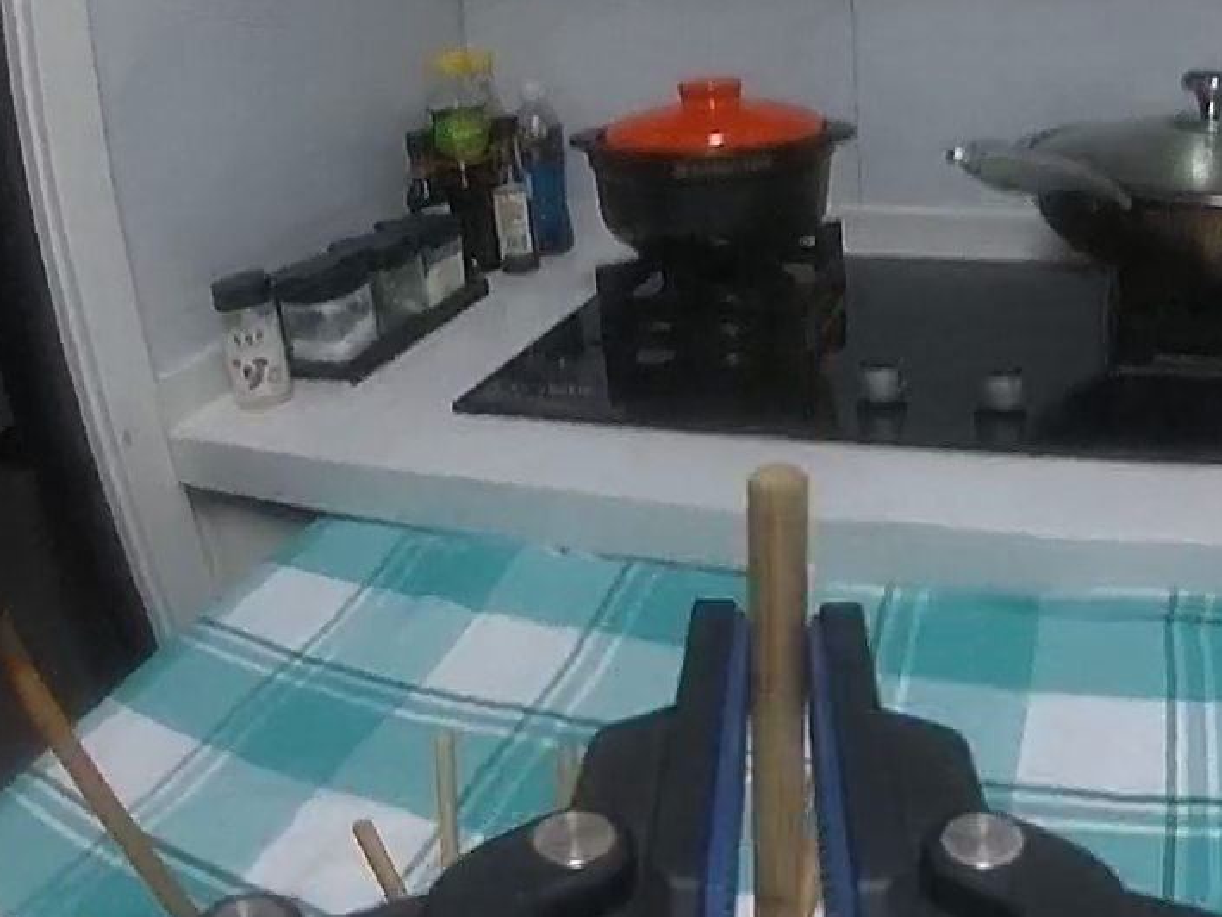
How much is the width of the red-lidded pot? Around 20.4 cm
